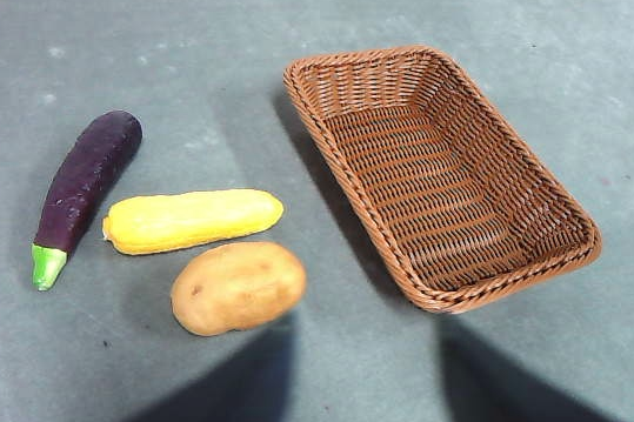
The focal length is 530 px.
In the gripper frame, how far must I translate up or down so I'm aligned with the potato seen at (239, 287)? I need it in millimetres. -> The up/down offset of the potato seen at (239, 287) from the tool axis, in the gripper frame, is 95 mm down.
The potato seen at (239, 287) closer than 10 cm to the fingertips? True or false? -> False
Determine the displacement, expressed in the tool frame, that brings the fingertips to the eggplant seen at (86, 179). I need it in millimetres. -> You'd move 212 mm to the left, 42 mm down and 276 mm forward.
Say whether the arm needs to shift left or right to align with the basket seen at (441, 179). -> Going by the photo, right.
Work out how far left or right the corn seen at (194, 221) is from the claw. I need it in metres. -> Estimate: 0.130 m to the left.
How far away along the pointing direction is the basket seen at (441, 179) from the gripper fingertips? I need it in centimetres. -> Looks like 39.4 cm.
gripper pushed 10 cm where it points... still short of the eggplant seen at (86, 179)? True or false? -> True
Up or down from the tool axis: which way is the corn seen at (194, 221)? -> For pointing at the corn seen at (194, 221), the required vertical shift in the gripper's own frame is down.
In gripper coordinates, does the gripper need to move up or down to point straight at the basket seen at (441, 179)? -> For pointing at the basket seen at (441, 179), the required vertical shift in the gripper's own frame is down.
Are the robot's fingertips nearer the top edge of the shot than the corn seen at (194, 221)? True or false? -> False.
